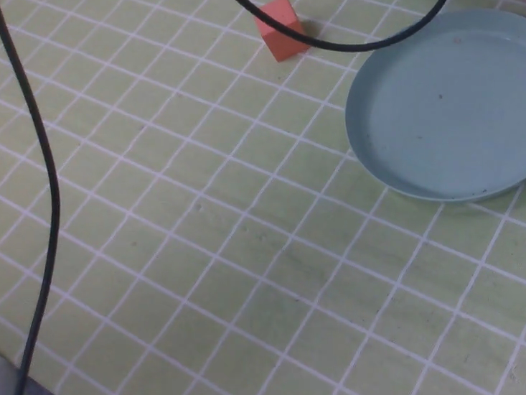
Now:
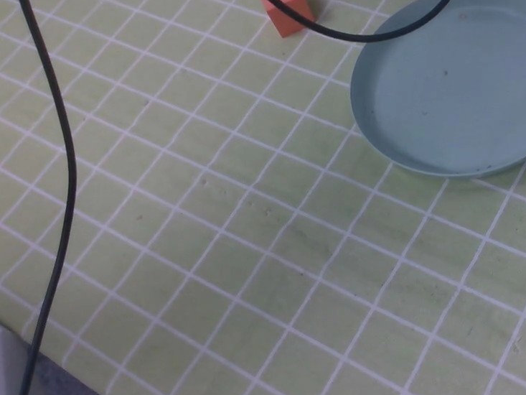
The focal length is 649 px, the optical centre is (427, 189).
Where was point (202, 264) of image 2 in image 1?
[197, 290]
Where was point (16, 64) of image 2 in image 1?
[11, 90]
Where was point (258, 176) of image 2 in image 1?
[253, 201]
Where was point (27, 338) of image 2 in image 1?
[18, 365]
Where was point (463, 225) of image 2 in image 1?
[458, 250]
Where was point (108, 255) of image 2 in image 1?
[102, 281]
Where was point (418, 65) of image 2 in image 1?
[412, 89]
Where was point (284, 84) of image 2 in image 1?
[279, 108]
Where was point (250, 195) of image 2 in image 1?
[245, 220]
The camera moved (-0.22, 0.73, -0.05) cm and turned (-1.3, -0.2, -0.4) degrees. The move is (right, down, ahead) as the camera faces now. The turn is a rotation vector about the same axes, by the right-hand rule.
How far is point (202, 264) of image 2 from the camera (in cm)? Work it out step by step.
Same point in image 1: (197, 290)
Lens distortion: small
Corrected for the turn = (197, 290) rotated by (1.3, 0.2, 0.4) degrees = (200, 273)
Disparity in y = 273 - 264 = 9 px, too small to triangulate
Depth ≈ 50.1 cm
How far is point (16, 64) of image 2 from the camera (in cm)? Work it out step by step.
Same point in image 1: (11, 90)
Lens distortion: small
Corrected for the turn = (11, 90) rotated by (1.3, 0.2, 0.4) degrees = (13, 72)
Disparity in y = 72 - 64 = 8 px, too small to triangulate
Depth ≈ 66.3 cm
